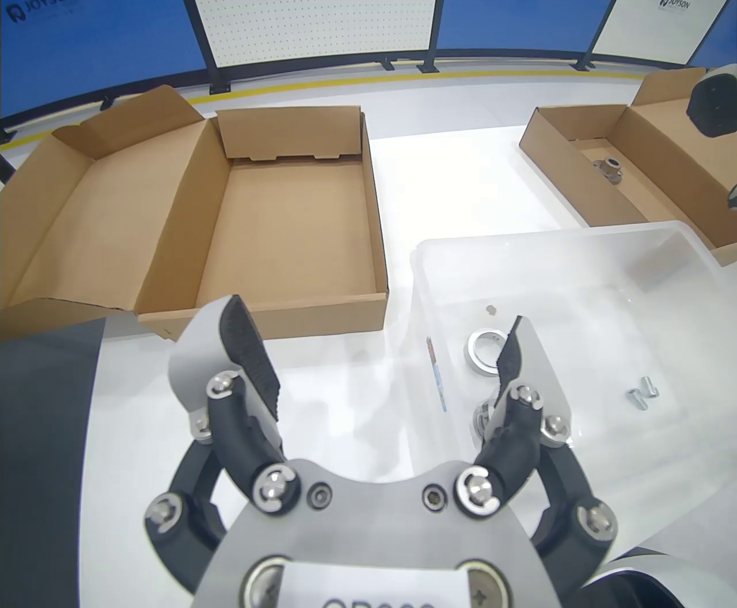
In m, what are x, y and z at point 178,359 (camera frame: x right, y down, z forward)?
(-0.057, 0.017, 0.084)

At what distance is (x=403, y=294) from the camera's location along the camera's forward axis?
309 millimetres

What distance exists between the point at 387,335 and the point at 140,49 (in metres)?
1.80

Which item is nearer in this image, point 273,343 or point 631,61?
point 273,343

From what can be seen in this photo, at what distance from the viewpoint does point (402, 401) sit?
0.25m

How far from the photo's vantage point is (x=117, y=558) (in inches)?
7.60

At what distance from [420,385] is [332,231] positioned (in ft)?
0.70

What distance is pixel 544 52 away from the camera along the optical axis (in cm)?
161.6

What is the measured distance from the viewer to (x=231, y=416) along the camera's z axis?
0.250ft

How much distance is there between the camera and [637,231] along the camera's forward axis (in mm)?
254

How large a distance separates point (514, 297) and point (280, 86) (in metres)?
1.73

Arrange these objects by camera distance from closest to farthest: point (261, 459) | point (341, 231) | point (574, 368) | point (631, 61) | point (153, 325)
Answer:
point (261, 459)
point (153, 325)
point (574, 368)
point (341, 231)
point (631, 61)

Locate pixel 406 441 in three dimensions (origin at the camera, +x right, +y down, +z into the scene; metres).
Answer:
(0.040, 0.118, 0.238)

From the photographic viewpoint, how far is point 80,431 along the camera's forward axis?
0.24 meters

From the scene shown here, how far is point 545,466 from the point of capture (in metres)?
0.08

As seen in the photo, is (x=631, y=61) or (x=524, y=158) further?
(x=631, y=61)

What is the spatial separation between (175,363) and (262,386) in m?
0.03
